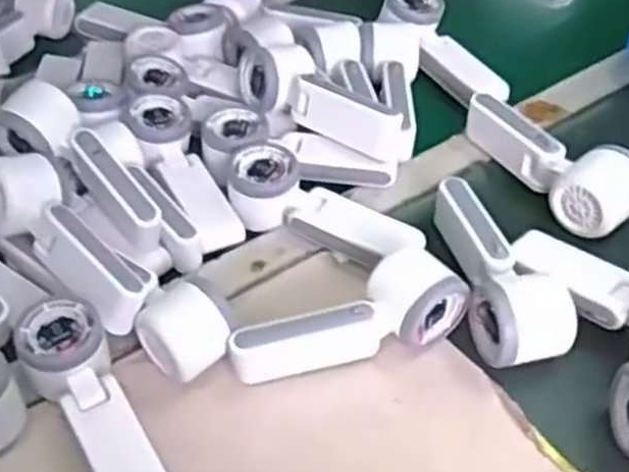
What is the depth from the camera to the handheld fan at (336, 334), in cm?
56.2
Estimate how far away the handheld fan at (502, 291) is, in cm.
59.0
